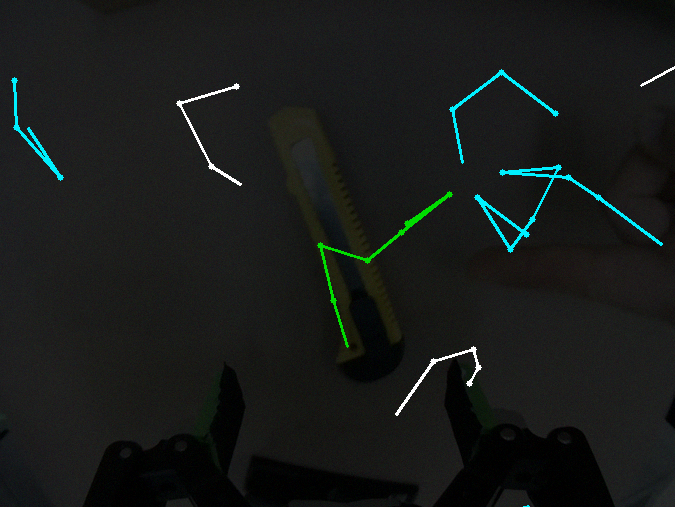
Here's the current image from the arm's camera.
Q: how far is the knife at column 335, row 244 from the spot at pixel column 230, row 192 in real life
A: About 57 millimeters apart.
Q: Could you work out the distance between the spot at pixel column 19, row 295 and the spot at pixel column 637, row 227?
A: Somewhere around 331 millimeters.
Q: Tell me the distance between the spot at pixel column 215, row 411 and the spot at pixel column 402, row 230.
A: About 122 millimeters.
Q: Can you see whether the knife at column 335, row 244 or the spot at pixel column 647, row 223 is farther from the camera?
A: The knife at column 335, row 244 is more distant.
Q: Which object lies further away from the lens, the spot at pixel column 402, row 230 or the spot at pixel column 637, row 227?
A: The spot at pixel column 402, row 230 sits farther back.
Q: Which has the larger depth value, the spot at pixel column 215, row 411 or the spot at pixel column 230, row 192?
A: The spot at pixel column 230, row 192 lies farther out.
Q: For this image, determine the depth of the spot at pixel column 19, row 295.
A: About 189 millimeters.
